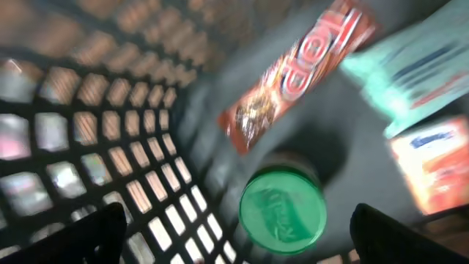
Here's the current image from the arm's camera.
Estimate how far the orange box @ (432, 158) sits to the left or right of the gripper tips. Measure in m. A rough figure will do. 0.17 m to the right
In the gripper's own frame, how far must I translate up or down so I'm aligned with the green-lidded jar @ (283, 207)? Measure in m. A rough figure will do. 0.05 m down
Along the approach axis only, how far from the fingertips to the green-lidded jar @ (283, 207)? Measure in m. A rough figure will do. 0.06 m
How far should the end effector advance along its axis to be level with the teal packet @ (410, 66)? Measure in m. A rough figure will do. 0.13 m
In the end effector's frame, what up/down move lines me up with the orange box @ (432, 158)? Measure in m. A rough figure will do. 0.04 m down
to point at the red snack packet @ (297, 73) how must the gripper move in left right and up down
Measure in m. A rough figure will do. 0.06 m to the right and 0.02 m up
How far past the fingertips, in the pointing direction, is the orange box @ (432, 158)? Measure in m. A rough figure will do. 0.10 m
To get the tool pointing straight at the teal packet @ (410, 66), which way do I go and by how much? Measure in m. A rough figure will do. 0.15 m to the right and 0.03 m up
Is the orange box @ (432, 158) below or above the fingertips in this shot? above
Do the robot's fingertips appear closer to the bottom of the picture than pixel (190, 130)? yes
